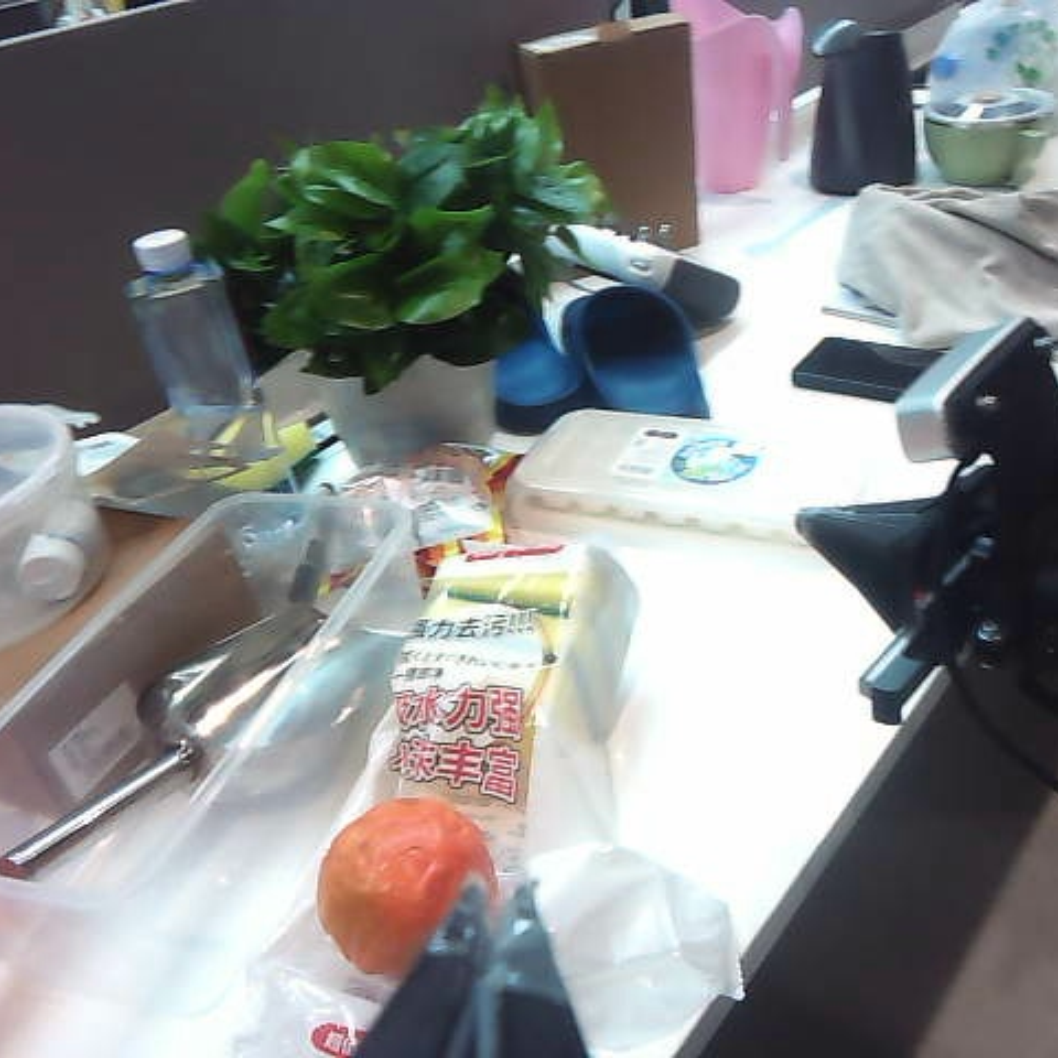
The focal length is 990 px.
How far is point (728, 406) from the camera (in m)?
0.859
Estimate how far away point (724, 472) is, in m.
0.716
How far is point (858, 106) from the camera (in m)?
1.182
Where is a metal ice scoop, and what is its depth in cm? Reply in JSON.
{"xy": [212, 691], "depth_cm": 57.1}
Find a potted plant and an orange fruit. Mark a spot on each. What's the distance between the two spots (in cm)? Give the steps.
Potted plant: pixel (413, 234), depth ≈ 64.2 cm
Orange fruit: pixel (402, 880), depth ≈ 43.9 cm
Difference across the image ≈ 34.6 cm
Depth difference = 64.2 - 43.9 = 20.3 cm
Distance = sqrt(difference across the image^2 + depth difference^2) = sqrt(34.6^2 + 20.3^2) = 40.1 cm
